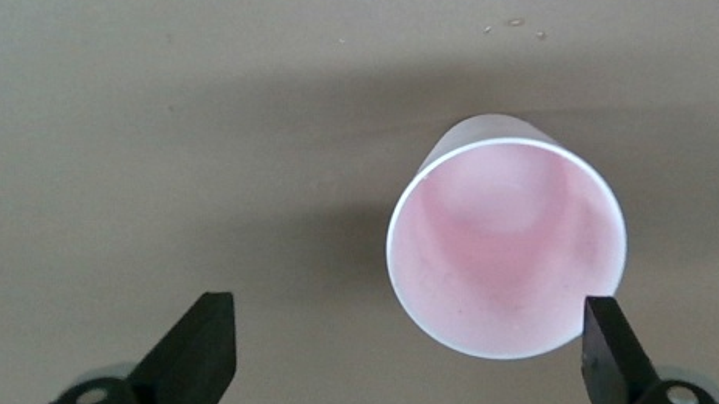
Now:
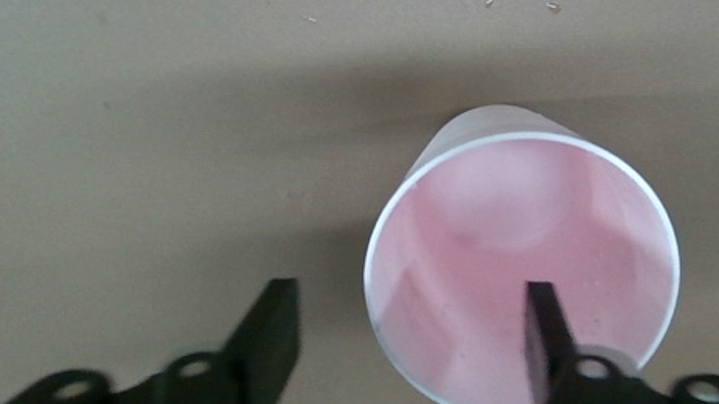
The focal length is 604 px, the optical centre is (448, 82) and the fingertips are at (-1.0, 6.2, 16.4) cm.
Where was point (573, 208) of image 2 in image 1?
[553, 202]
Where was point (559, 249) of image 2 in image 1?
[540, 233]
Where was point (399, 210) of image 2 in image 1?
[412, 199]
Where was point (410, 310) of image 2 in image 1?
[421, 278]
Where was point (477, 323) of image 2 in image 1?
[472, 288]
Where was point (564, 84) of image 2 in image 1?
[551, 97]
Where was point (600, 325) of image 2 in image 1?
[568, 289]
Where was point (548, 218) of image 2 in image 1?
[533, 208]
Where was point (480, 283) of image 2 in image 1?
[476, 257]
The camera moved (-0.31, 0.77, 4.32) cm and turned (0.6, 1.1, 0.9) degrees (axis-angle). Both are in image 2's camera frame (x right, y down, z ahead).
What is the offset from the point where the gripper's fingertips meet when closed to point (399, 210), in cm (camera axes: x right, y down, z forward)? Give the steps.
Same point in image 1: (412, 199)
Lens distortion: small
With the camera's turn undone = (412, 199) rotated by (-0.6, -1.1, -0.9) degrees = (402, 206)
Shift in y = 206 − 210 = -4 px, too small to triangulate
Depth ≈ 16.2 cm
Right of the camera = (x − centre x) × depth ÷ focal length = (399 − 448) × 16.2 ÷ 604 = -1.3 cm
Down from the camera = (y − centre y) × depth ÷ focal length = (210 − 82) × 16.2 ÷ 604 = 3.4 cm
Offset = (right, down, depth) − fingertips = (-1.3, 3.4, 16.2) − (-1.0, 6.2, 16.4) = (-0.3, -2.8, -0.2) cm
If I closed now, would that point be between the fingertips? no
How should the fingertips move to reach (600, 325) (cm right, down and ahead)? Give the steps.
Same point in image 1: (568, 289)
Lens distortion: small
With the camera's turn undone = (568, 289) rotated by (-0.6, -1.1, -0.9) degrees = (560, 293)
Shift in x = 560 − 600 = -40 px
Pixels from centre = 560 − 448 = 112 px
Depth = (focal length × move right − pixels from centre × move ahead) ÷ shift = (604 × (-0.31) − 112 × 4.32) ÷ (-40) = (-187.24 − 483.84) ÷ (-40) = -671.08 ÷ (-40) = 16.8 cm
Right of the camera = (x − centre x) × depth ÷ focal length = (600 − 448) × 16.8 ÷ 604 = 4.2 cm
Down from the camera = (y − centre y) × depth ÷ focal length = (325 − 82) × 16.8 ÷ 604 = 6.8 cm
Offset = (right, down, depth) − fingertips = (4.2, 6.8, 16.8) − (-1.0, 6.2, 16.4) = (5.2, 0.6, 0.4) cm
If I closed now, would that point be between the fingertips? no
